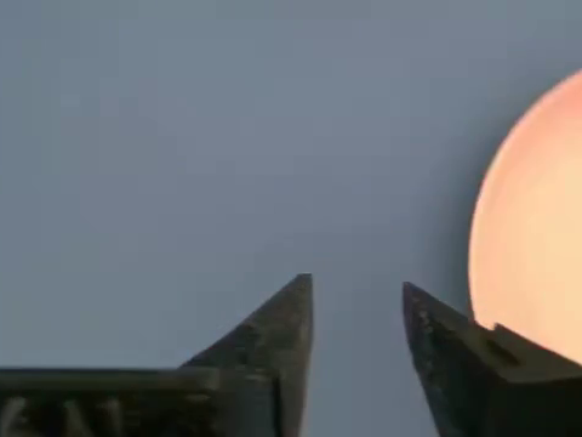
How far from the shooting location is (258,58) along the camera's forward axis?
0.207m

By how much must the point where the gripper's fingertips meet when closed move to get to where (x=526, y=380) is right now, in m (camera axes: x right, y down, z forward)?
(0.015, 0.003, -0.057)

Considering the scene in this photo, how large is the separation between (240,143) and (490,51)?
14.0cm

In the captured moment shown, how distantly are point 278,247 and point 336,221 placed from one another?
3.2 cm

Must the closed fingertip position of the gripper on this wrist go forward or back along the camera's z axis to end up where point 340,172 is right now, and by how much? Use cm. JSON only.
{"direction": "forward", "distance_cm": 9.0}

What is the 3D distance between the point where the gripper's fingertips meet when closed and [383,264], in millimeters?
89

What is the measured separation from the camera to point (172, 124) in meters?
0.205

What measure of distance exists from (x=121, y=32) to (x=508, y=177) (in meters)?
0.210

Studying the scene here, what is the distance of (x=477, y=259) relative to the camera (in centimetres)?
17.4

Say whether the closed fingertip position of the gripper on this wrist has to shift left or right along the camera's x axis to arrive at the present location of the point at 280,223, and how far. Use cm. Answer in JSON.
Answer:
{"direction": "left", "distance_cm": 2.2}

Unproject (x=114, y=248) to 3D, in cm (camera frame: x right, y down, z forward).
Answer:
(-8.7, 1.5, 20.0)

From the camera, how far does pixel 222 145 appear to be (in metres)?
0.203

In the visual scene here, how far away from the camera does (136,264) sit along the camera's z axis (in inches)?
7.83

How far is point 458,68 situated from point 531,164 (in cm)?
6.2

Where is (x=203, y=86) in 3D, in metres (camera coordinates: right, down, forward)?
(-0.045, -0.068, 0.207)

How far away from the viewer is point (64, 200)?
20.4 cm

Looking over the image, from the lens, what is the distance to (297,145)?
0.201 metres

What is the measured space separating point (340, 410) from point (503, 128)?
0.164m

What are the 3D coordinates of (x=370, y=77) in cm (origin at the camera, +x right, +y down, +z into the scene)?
(4.2, -7.4, 20.3)

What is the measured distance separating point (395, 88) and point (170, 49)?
120 millimetres

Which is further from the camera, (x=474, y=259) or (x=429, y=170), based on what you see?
(x=429, y=170)

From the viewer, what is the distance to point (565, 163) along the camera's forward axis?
7.34 inches

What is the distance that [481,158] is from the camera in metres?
0.195

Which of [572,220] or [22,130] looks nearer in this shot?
[572,220]
